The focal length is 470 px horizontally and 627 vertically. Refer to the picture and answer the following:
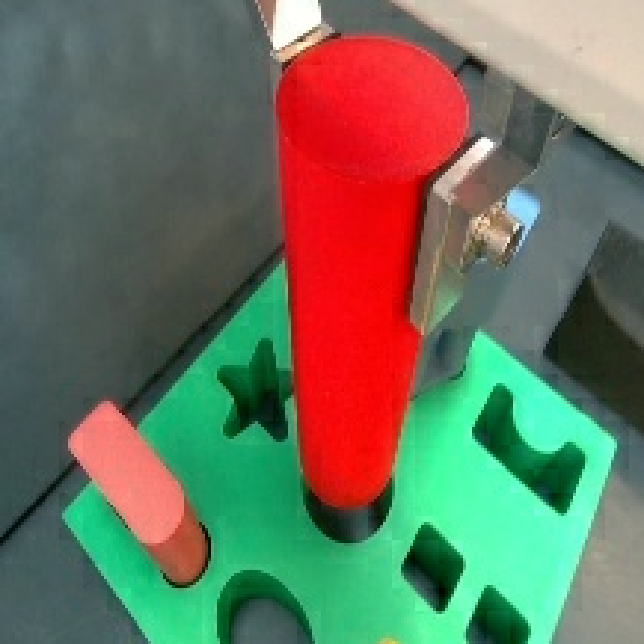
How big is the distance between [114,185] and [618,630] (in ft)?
1.274

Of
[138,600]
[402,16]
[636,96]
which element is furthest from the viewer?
[402,16]

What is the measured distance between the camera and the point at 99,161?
1.033 ft

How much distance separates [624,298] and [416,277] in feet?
1.117

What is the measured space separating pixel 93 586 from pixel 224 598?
96 mm

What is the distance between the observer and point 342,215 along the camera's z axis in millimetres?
113

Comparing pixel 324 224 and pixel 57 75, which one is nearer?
pixel 324 224

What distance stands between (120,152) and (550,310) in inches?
13.55

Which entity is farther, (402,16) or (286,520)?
(402,16)

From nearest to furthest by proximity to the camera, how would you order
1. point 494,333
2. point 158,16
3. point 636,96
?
1. point 636,96
2. point 158,16
3. point 494,333

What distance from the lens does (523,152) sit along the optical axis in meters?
0.099

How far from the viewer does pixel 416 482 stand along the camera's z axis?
0.861 ft

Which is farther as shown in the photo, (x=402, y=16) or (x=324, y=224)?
(x=402, y=16)

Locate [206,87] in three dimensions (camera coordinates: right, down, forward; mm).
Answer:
(-88, -134, 357)

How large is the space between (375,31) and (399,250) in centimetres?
38.7

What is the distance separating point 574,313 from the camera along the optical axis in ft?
1.058

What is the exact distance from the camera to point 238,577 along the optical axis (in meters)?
0.244

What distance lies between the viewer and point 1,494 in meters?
0.288

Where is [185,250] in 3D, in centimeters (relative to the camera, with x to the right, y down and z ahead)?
(-10.2, -4.0, 35.1)

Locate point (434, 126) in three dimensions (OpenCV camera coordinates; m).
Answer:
(0.028, -0.037, 0.116)

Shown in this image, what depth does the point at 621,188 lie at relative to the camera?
0.452m

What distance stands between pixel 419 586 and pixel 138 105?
0.305 metres

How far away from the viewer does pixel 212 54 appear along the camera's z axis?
359 mm
